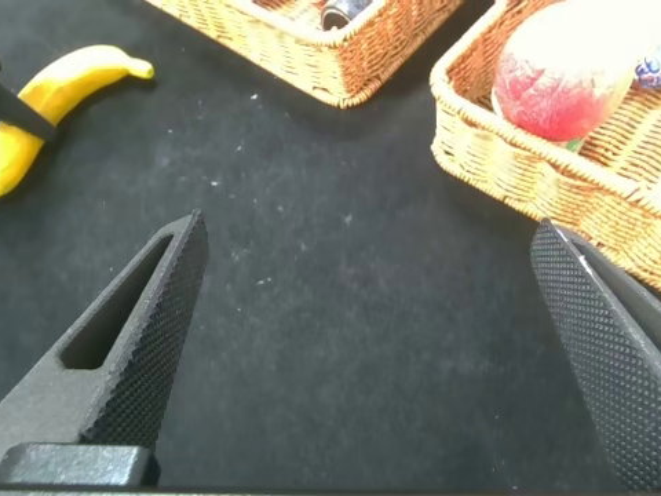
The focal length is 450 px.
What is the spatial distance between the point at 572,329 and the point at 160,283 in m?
0.097

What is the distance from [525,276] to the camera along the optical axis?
271 millimetres

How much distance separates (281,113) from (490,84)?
16.7cm

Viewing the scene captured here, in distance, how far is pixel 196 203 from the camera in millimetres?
355

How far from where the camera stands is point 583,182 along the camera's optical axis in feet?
0.755

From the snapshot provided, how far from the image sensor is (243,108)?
0.391m

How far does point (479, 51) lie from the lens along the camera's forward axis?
28.7cm

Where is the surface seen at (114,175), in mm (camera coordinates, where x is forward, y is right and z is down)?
(387, -186, -62)

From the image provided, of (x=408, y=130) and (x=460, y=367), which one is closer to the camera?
(x=460, y=367)

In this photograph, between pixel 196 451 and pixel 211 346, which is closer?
pixel 196 451

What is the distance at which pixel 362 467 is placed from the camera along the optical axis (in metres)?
0.244

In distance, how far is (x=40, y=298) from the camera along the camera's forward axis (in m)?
0.343

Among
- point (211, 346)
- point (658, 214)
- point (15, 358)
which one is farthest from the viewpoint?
point (15, 358)

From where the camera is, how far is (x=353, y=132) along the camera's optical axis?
1.153 feet

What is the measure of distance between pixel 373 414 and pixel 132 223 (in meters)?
0.239

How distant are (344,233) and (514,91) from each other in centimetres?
13.8

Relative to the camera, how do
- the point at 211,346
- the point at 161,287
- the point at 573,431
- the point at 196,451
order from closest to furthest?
1. the point at 161,287
2. the point at 573,431
3. the point at 196,451
4. the point at 211,346

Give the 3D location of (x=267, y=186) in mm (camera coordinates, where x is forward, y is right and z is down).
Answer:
(346, -48, -47)

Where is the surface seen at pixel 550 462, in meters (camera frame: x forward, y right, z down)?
(0.225, 0.113, 0.110)

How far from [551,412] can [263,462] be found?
16.2cm

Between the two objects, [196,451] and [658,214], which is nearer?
[658,214]

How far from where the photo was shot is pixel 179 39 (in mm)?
455

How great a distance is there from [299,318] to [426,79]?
8.53 inches
